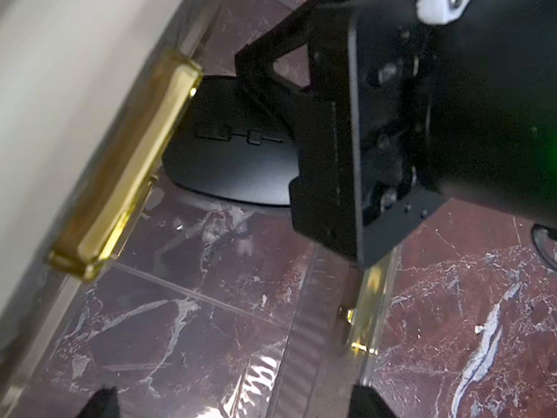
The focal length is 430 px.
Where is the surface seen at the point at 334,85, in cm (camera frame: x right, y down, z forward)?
(1.3, -2.7, 10.0)

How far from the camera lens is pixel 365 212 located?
0.12m

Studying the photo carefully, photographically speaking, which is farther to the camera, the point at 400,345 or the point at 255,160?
the point at 400,345

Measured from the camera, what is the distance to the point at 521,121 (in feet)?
0.33

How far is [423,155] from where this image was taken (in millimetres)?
121

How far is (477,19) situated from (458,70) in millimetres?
13

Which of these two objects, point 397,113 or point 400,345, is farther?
point 400,345

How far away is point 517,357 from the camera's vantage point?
15.11 inches

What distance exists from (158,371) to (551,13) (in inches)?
10.63

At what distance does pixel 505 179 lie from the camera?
0.11 meters

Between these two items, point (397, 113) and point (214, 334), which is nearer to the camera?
point (397, 113)

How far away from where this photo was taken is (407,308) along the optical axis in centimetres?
35.2

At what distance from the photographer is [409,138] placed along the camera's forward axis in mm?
120

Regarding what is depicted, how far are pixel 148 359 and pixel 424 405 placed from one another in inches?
8.23

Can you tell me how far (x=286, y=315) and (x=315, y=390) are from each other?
2.06 inches

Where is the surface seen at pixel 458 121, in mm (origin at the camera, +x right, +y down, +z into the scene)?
(43, -21, 109)

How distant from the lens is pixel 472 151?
0.11 meters

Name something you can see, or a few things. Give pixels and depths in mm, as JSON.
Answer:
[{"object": "mouse", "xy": [218, 172], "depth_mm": 195}]
